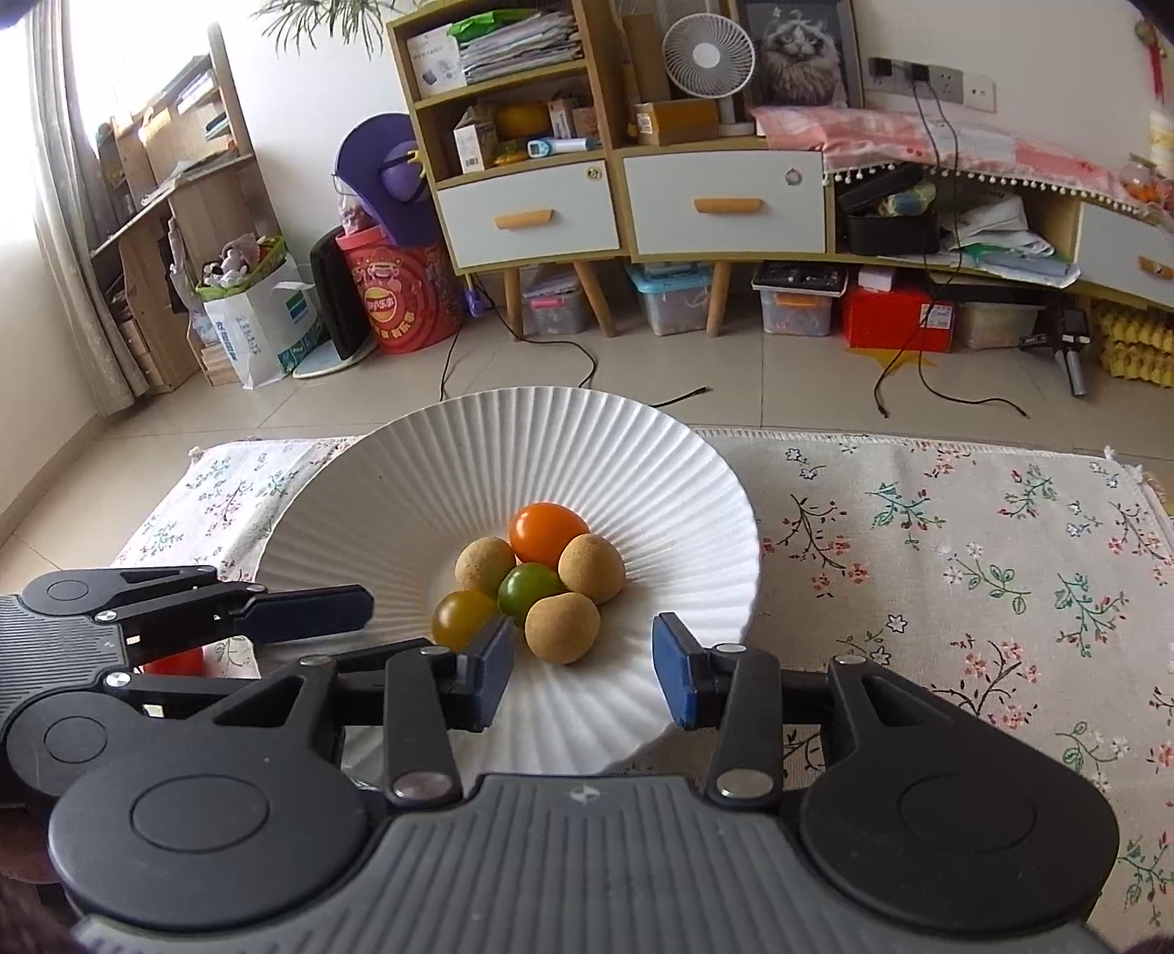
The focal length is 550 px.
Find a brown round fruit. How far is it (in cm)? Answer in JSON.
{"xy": [588, 564], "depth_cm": 20.3}
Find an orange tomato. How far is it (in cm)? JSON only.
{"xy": [540, 528], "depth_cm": 22.4}
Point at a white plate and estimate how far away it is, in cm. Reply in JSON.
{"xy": [389, 514], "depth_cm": 25.3}
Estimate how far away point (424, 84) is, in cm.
82.0
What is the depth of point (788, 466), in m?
0.266
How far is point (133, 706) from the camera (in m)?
0.095
